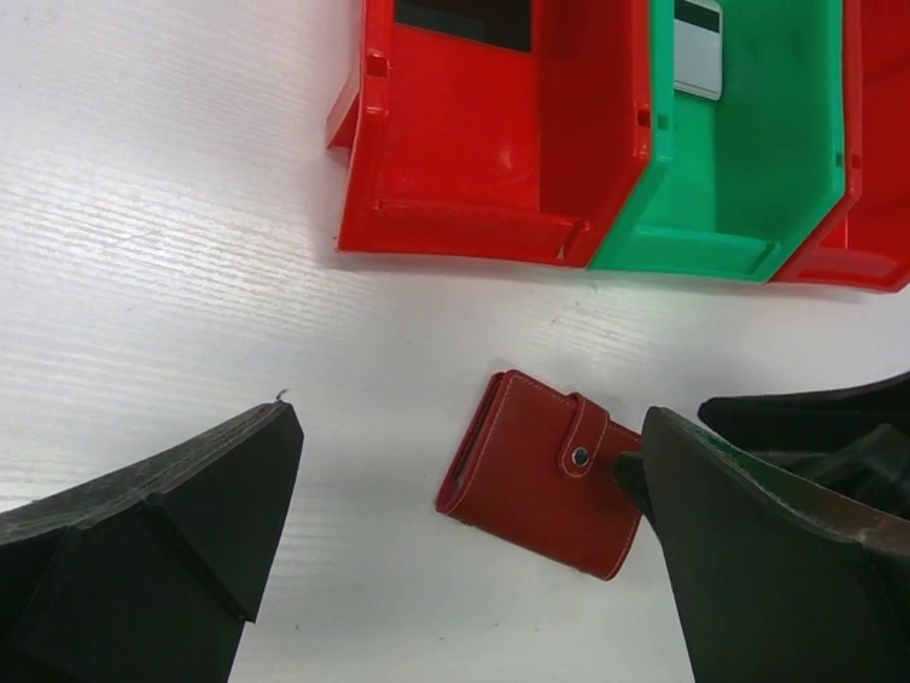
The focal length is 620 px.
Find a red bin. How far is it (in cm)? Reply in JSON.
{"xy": [489, 120], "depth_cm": 30.8}
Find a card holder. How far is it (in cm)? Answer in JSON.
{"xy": [531, 490], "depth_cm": 29.7}
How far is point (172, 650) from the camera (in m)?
0.09
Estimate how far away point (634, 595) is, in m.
0.34
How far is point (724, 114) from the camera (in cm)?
36.4
